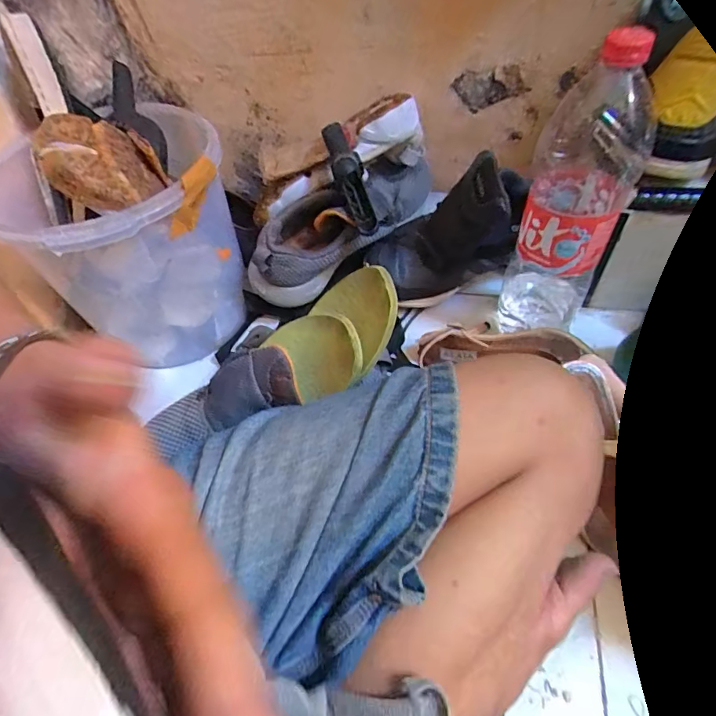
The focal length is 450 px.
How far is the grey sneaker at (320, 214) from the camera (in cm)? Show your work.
Edges: (421, 122), (251, 292)
True span across the line of sight: about 30.8 cm
Span in the image = sqrt((421 - 251)^2 + (292 - 122)^2) = 240 px
Distance from the camera = focal length * true span / span in the image = 450 * 30.8 / 240 = 57.8 cm
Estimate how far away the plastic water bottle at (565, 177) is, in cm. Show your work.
Edges: (648, 28), (511, 332)
True span across the line of sight: about 33.0 cm
Span in the image = sqrt((648 - 511)^2 + (332 - 28)^2) = 333 px
Distance from the camera = focal length * true span / span in the image = 450 * 33.0 / 333 = 44.6 cm
